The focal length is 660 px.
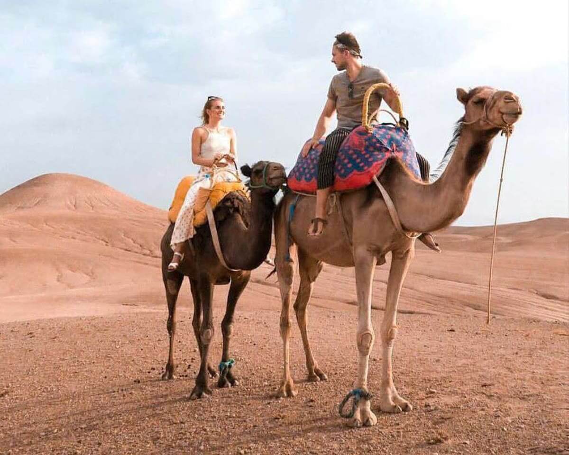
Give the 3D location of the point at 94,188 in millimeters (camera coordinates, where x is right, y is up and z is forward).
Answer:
(-20005, 4121, 69938)

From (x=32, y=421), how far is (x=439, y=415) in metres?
3.96

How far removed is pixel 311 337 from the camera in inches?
448

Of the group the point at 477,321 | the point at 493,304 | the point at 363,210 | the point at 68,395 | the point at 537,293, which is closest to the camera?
the point at 363,210

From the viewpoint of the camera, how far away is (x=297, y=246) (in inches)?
287

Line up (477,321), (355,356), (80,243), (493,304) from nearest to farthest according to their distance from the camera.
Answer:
(355,356) < (477,321) < (493,304) < (80,243)

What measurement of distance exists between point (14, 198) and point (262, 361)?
6328 centimetres

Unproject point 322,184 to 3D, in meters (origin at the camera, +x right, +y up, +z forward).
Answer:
(0.35, 0.39, 6.07)

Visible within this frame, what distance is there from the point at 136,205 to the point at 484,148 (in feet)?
198

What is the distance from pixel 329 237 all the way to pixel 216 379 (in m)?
2.80

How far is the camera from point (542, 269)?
97.1 ft

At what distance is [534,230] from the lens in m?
59.6

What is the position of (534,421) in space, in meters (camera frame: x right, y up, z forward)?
(2.17, -1.68, 5.76)

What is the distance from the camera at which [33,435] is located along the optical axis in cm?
612

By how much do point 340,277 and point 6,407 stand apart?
64.1ft

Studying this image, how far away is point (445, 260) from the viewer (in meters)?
31.8

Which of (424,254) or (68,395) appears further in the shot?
(424,254)

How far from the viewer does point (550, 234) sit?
52.1m

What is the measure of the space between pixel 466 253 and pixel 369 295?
32408 millimetres

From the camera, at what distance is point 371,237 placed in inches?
229

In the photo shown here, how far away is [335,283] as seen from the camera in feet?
77.8

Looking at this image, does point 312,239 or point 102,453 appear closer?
point 102,453
